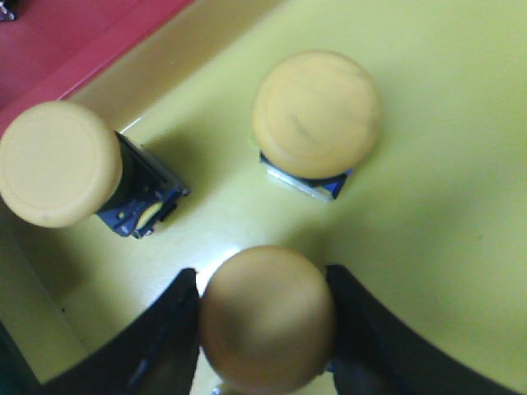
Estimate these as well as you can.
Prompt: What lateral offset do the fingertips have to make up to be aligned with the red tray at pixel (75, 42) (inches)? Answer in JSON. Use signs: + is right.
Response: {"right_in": -3.9}

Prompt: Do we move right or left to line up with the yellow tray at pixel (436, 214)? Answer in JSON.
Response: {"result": "right"}

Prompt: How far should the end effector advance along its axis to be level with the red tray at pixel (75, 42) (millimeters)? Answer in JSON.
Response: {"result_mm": 126}

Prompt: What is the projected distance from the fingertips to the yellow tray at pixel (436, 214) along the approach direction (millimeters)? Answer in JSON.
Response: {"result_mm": 70}

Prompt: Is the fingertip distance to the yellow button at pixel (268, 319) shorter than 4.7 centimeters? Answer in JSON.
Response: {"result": true}

